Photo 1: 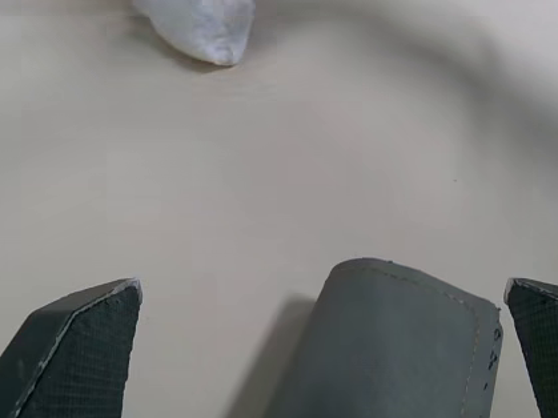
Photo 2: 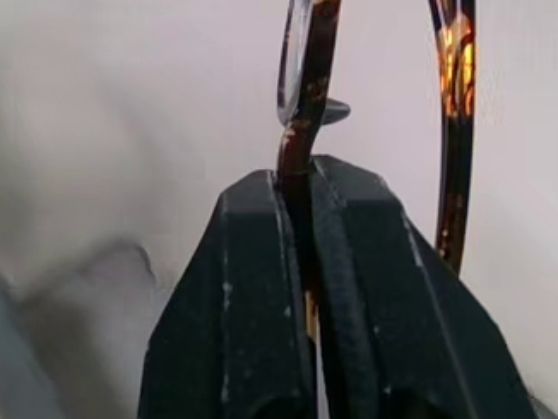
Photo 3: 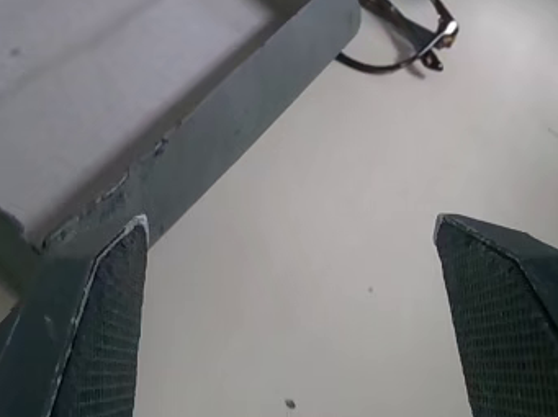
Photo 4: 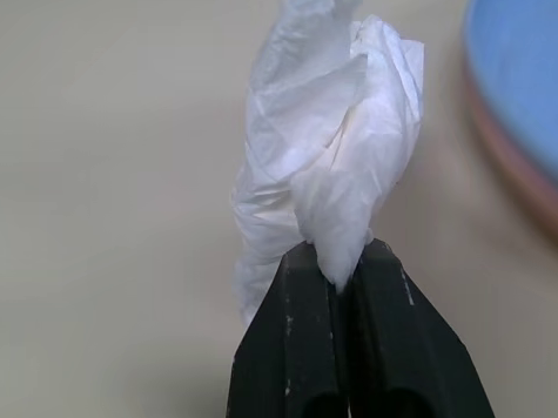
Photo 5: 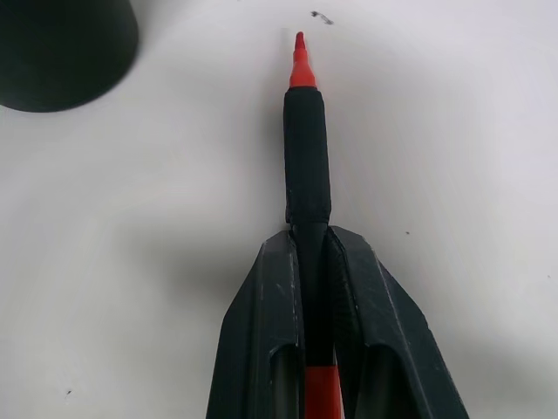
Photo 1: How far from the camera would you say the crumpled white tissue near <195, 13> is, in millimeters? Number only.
283

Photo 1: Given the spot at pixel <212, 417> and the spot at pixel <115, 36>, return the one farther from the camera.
spot at pixel <115, 36>

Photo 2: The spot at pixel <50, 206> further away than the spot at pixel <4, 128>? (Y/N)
N

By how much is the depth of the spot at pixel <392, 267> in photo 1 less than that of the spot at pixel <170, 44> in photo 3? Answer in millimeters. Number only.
62

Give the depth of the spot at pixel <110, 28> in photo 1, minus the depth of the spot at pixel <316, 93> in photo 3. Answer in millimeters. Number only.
65

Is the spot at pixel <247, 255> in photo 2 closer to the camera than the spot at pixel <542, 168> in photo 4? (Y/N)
Y

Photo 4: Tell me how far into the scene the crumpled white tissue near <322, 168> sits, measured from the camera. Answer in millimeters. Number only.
87

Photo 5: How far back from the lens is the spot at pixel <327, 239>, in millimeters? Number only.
90

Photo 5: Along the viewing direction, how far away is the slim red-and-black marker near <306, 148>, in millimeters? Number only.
98

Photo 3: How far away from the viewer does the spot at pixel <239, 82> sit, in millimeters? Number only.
193

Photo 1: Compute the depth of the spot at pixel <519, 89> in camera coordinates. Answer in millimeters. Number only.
318

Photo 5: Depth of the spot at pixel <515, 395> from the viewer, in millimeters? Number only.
95

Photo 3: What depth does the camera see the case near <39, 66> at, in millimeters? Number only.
208

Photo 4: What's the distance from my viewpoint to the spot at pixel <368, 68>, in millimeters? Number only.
93

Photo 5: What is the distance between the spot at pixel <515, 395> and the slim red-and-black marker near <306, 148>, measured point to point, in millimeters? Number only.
90

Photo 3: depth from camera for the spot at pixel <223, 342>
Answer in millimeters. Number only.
179

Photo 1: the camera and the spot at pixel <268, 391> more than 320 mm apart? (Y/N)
N

